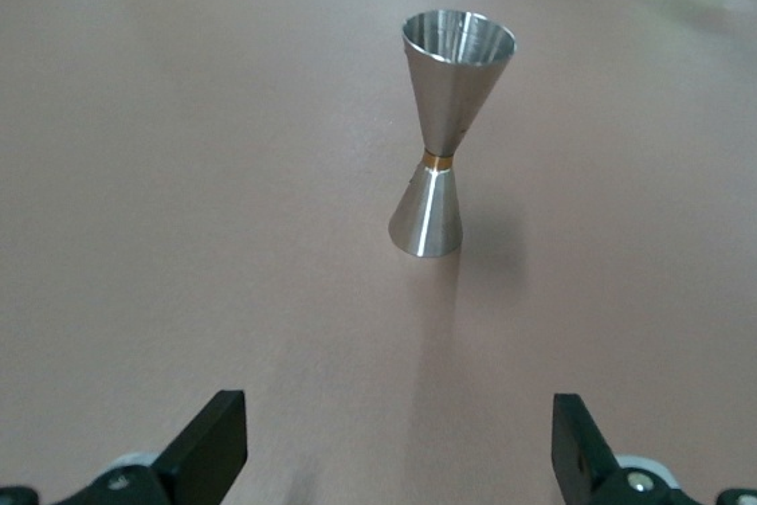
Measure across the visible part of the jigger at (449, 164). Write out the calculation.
True span ≈ 12.2 cm
Edge pixels: (444, 254), (460, 12)
Apparent span = √((460 - 444)² + (254 - 12)²) = 243 px
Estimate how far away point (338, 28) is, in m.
0.457
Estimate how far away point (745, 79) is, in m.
0.496
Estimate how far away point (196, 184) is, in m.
0.292
